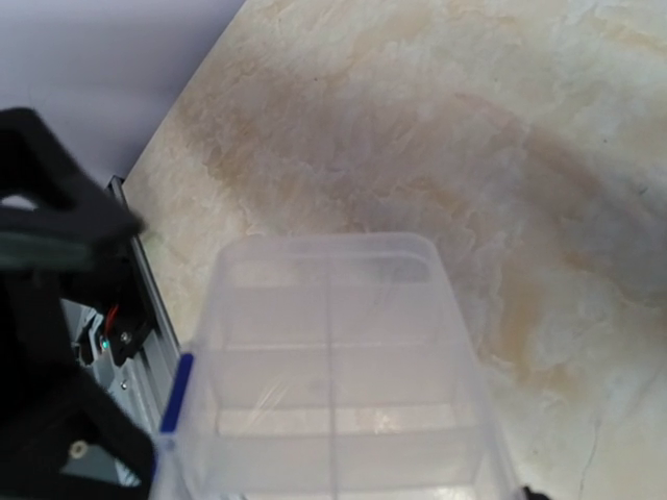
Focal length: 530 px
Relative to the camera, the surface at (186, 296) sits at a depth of 19 in.
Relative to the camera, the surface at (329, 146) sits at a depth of 16 in.
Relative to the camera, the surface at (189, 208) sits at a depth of 21 in.
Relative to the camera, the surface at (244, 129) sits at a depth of 20 in.
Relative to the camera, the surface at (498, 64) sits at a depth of 13 in.
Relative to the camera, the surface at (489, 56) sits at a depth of 13 in.
